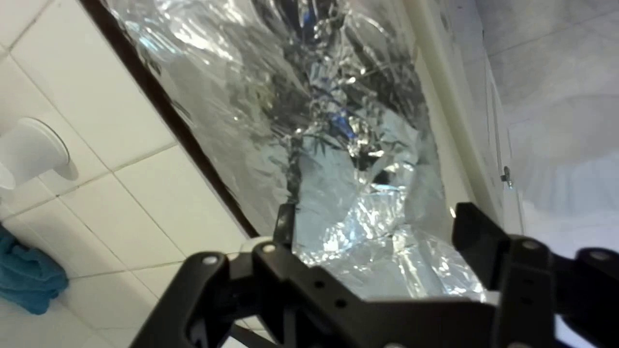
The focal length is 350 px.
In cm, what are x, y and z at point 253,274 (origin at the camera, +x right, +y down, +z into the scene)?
(-1.9, 3.1, 11.3)

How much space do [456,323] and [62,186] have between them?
1.317ft

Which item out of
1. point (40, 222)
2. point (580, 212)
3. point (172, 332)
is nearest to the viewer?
point (172, 332)

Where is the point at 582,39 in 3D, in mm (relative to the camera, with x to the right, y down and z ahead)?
(675, -342, 886)

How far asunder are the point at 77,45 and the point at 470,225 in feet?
0.893

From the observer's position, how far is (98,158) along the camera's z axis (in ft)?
1.034

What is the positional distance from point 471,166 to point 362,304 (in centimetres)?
23.1

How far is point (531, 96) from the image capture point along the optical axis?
0.989 m

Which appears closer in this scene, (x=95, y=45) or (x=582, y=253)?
(x=582, y=253)

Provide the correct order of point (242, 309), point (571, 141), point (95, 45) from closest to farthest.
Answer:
1. point (242, 309)
2. point (95, 45)
3. point (571, 141)

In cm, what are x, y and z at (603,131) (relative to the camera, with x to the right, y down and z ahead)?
(80.2, -12.5, 97.5)

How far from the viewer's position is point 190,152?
272 millimetres

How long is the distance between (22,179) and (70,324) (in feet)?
1.340

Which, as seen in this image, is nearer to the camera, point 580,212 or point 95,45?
point 95,45

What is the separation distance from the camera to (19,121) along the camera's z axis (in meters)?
0.316

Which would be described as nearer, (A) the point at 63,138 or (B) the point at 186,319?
(B) the point at 186,319

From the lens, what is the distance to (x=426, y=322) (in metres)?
0.088

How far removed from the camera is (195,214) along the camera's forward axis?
313mm

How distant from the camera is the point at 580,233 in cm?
115.4

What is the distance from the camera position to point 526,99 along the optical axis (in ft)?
3.275

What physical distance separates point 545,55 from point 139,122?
1.030 m

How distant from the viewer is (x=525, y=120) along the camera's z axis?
102.8 cm

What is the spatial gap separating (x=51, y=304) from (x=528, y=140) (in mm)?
1211
